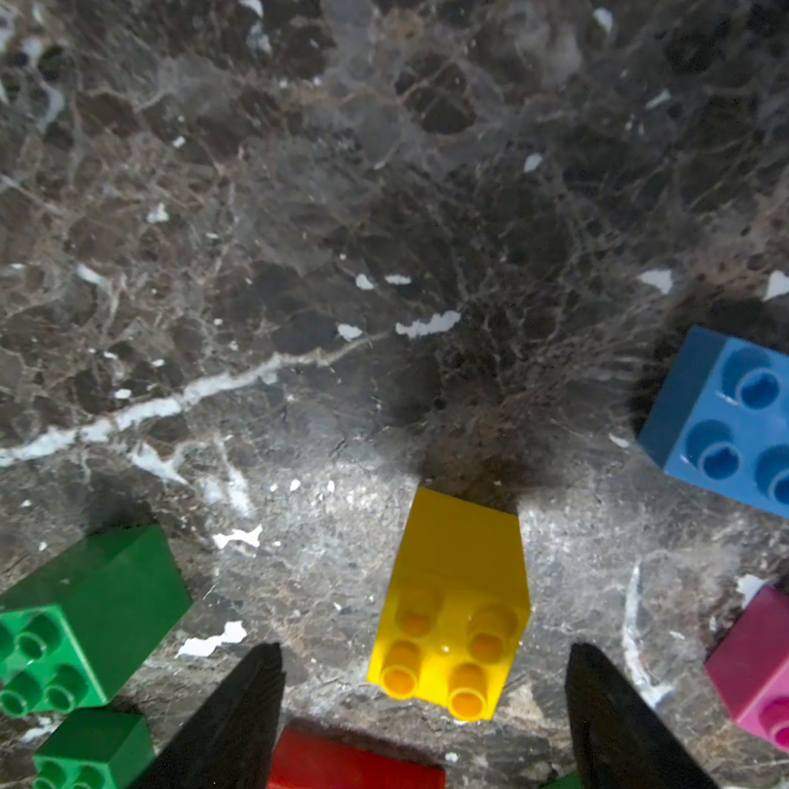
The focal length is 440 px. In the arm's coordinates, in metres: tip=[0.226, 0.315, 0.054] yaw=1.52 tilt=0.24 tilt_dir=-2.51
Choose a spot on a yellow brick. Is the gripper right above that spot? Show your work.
Yellow brick: at (452, 601)
Where the gripper would land: (428, 639)
Gap right in the picture ~ 0.006 m
Gap up in the picture ~ 0.009 m
Picture right, in the arm's axes = (cos(yaw), sin(yaw)) = (cos(1.52), sin(1.52)) = (0.051, 0.999)
Picture up, in the arm's axes = (-sin(yaw), cos(yaw)) = (-0.999, 0.051)
Move = gap right * picture right + gap up * picture up = 0.006 * (0.051, 0.999) + 0.009 * (-0.999, 0.051) = (-0.009, 0.006) m
New position = tip + move = (0.226, 0.315) + (-0.009, 0.006) = (0.217, 0.321) m
Distance to move = sqrt((-0.009)**2 + 0.006**2) = 0.011 m
Lined up (within 0.02 m)? 0.011 < 0.02, so yes
